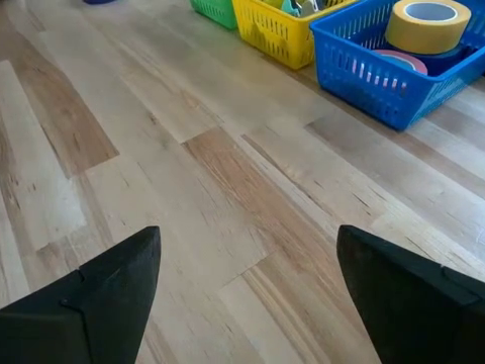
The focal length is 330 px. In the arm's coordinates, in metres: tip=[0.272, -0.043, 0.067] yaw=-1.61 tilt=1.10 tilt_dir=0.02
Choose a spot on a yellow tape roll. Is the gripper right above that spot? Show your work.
Yellow tape roll: at (426, 24)
Where the gripper would land: (259, 322)
Gap right in the image ≈ 0.152 m
Gap up in the image ≈ 0.214 m
Image right, in the arm's axes = (cos(yaw), sin(yaw)) = (cos(-1.61), sin(-1.61)) = (-0.039, -0.999)
Image up, in the arm's axes = (-sin(yaw), cos(yaw)) = (0.999, -0.039)
Move = gap right × image right + gap up × image up = 0.152 × (-0.039, -0.999) + 0.214 × (0.999, -0.039) = (0.208, -0.160) m
New position = tip + move = (0.272, -0.043) + (0.208, -0.160) = (0.480, -0.203) m
Distance to move = √(0.208² + (-0.160)²) = 0.262 m
Lined up (within 0.02 m)? 0.262 ≥ 0.02, so no
